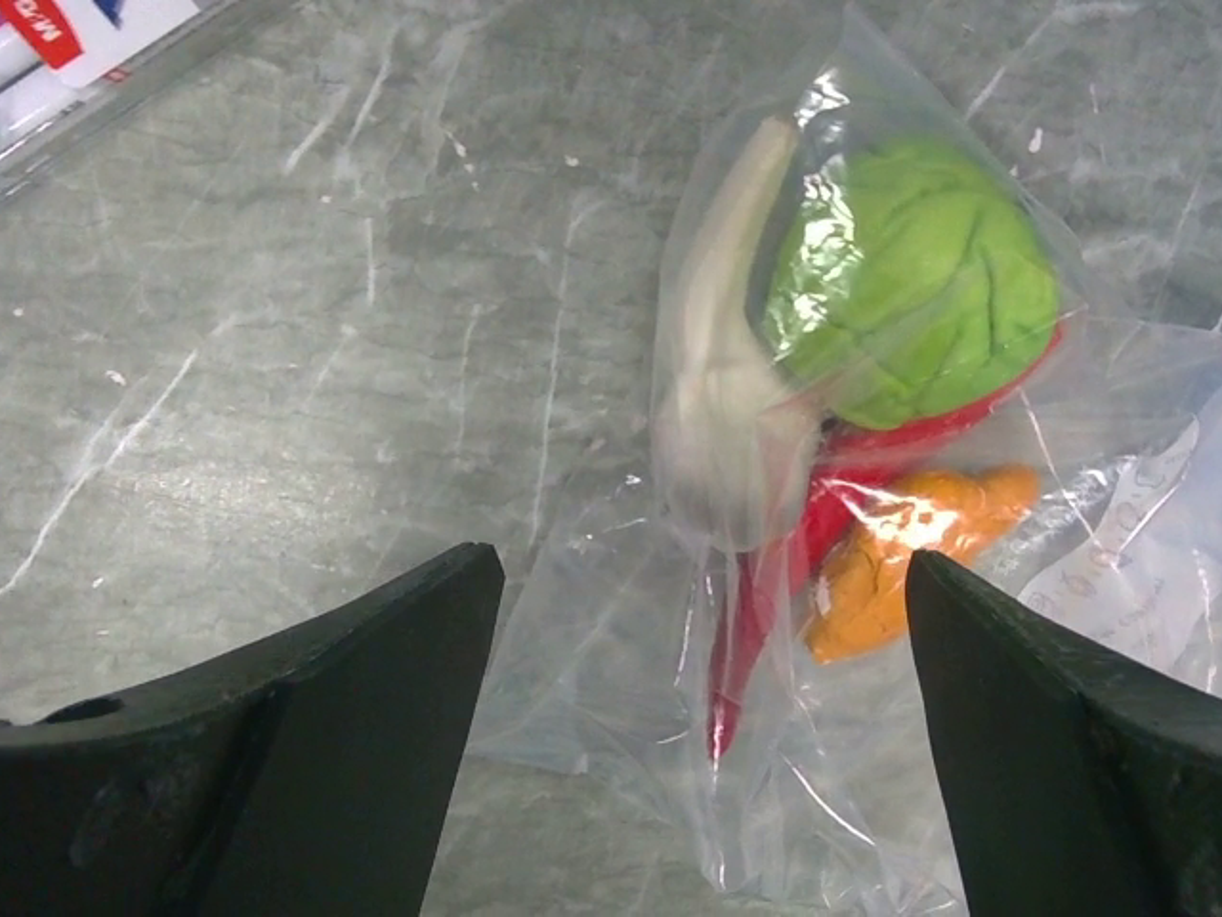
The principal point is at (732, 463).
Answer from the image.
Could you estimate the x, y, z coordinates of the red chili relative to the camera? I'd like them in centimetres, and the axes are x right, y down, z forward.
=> (3.9, -0.2, 23.1)
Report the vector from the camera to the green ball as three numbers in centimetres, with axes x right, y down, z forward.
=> (3.8, -3.7, 17.6)
